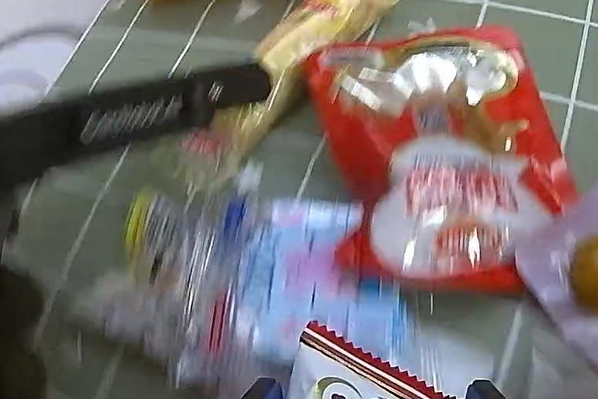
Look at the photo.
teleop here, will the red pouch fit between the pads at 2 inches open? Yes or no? no
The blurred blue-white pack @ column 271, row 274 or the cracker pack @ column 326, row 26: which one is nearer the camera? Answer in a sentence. The blurred blue-white pack is closer.
